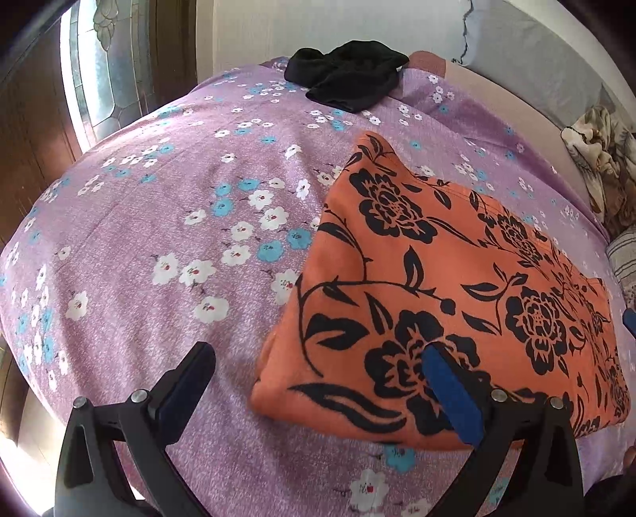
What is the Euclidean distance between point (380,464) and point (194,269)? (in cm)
Roughly 16.0cm

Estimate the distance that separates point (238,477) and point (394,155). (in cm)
Roughly 28.6cm

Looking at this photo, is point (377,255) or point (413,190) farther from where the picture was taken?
Point (413,190)

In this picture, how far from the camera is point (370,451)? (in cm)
Roughly 9.9cm

